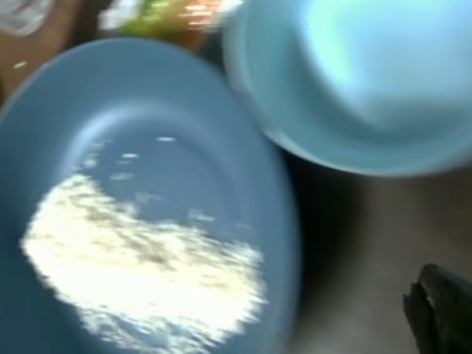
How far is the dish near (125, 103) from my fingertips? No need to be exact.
18 cm.

